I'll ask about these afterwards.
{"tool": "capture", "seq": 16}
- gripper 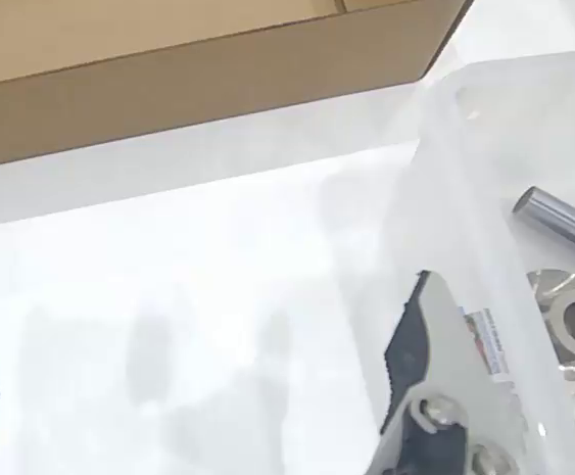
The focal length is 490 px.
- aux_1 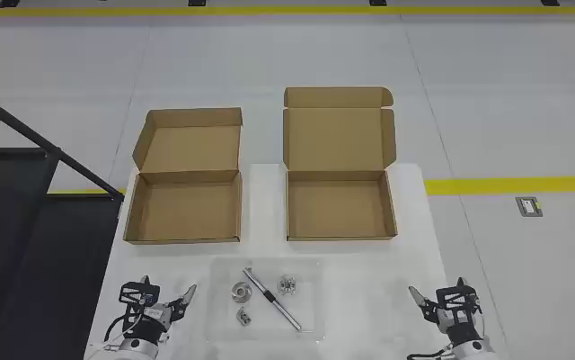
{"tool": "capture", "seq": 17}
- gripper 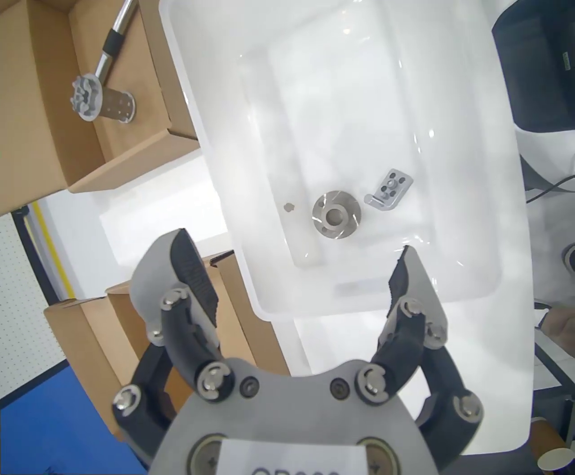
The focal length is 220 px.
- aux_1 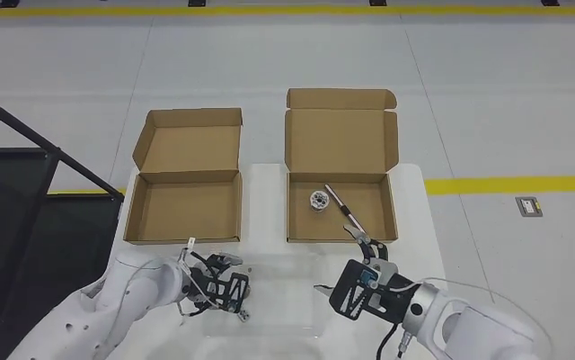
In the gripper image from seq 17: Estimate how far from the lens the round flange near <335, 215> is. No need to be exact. 243 millimetres
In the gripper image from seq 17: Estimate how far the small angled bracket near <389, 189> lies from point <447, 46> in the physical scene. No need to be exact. 141 millimetres
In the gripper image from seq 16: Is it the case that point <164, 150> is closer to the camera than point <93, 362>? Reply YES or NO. NO
